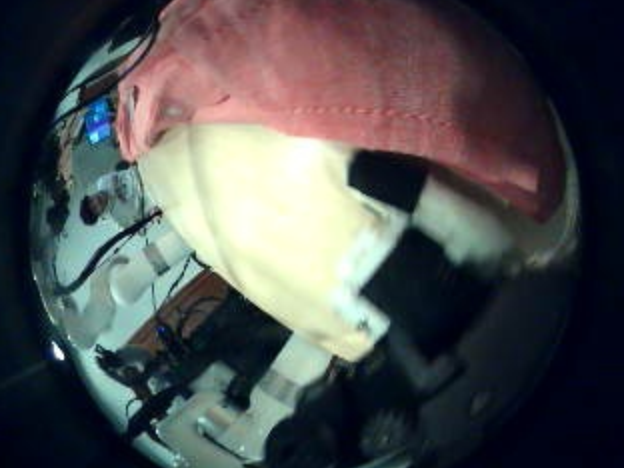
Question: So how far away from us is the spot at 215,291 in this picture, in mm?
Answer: 1424 mm.

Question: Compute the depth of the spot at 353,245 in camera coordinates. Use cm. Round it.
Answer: 8 cm.

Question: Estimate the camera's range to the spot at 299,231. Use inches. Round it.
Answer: Approximately 4 in.

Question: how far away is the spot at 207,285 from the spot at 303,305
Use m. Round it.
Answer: They're about 1.79 m apart.

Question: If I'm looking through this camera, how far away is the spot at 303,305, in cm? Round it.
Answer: It's roughly 15 cm from the lens.

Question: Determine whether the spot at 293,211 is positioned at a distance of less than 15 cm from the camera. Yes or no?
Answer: yes

